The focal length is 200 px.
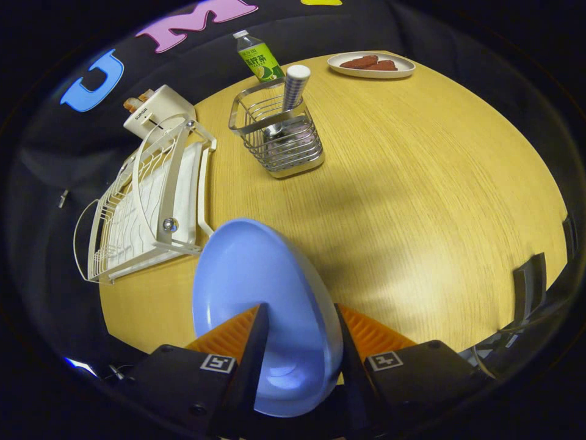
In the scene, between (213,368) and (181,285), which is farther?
(181,285)

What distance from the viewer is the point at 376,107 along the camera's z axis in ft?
0.753

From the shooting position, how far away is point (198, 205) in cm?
24.2

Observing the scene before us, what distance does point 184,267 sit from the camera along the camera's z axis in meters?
0.238

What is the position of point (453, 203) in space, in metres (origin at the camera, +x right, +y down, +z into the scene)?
(0.154, -0.021, 0.147)

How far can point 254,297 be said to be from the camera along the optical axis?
6.07 inches

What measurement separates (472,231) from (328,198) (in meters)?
0.151

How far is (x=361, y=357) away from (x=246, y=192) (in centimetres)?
23.0

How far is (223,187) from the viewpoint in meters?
0.269

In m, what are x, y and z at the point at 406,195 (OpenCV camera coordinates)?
(0.108, -0.028, 0.169)

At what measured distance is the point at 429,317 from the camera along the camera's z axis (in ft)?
0.388

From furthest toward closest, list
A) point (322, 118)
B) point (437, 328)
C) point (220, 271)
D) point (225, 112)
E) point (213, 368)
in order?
1. point (225, 112)
2. point (322, 118)
3. point (220, 271)
4. point (437, 328)
5. point (213, 368)

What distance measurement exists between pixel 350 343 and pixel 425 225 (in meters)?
0.131

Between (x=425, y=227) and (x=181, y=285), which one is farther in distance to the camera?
(x=181, y=285)

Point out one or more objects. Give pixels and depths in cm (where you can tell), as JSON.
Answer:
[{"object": "desk", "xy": [423, 201], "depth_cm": 16.0}, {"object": "blue plate", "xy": [259, 287]}]

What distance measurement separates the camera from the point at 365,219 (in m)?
0.176

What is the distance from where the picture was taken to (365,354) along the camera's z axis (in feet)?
0.224

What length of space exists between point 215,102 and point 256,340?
1.970ft
